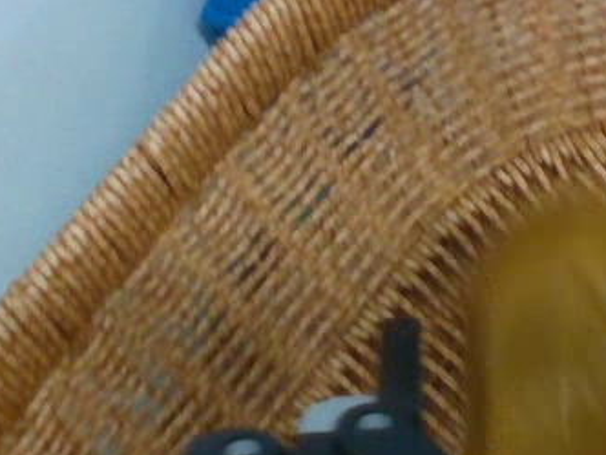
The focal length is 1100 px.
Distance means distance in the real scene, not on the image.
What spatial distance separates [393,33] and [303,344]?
0.08 meters

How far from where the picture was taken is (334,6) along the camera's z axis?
0.27 metres

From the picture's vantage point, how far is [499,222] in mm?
290

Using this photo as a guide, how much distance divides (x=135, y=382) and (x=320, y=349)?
48mm

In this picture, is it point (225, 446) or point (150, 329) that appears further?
point (150, 329)

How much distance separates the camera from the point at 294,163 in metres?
0.27

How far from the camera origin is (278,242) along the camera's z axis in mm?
276

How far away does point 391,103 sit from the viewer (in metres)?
0.28

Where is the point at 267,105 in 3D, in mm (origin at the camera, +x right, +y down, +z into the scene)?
(-8, -29, 265)

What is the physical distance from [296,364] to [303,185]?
0.151 feet

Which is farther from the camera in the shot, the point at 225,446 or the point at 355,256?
the point at 355,256

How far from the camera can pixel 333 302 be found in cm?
28.4

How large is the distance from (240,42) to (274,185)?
36 millimetres

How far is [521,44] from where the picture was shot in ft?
0.93

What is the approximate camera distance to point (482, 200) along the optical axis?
294mm

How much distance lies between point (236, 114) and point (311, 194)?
30mm

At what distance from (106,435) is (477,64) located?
0.13 metres

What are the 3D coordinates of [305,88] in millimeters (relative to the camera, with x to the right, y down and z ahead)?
(1, -34, 270)

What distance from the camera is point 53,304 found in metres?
0.25

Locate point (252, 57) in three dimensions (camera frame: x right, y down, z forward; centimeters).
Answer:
(-1.2, -4.0, 25.9)
